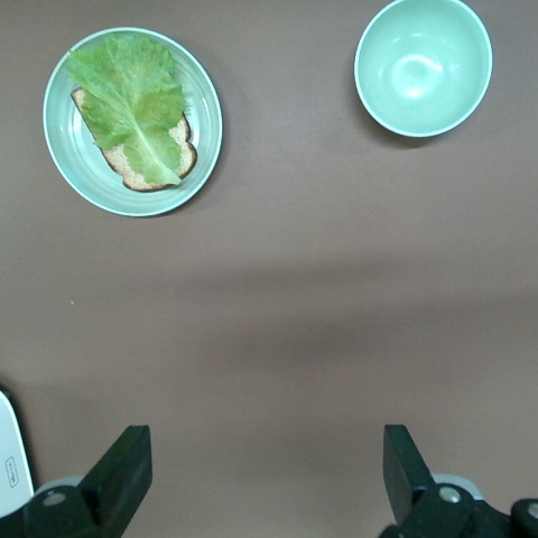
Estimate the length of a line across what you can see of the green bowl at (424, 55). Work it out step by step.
Actual size ≈ 13.4 cm
Edges: (354, 68), (491, 68)
Size in the image = 491 - 354 = 137 px
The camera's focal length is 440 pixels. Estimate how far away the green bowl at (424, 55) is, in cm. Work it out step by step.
Depth = focal length × actual size / size in the image = 440 × 13.4 / 137 = 43.0 cm
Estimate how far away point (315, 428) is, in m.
0.565
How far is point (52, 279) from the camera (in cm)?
53.8
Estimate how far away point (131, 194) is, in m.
0.503
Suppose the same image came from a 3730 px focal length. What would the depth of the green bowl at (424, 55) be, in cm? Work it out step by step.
Depth = focal length × actual size / size in the image = 3730 × 13.4 / 137 = 364.8 cm
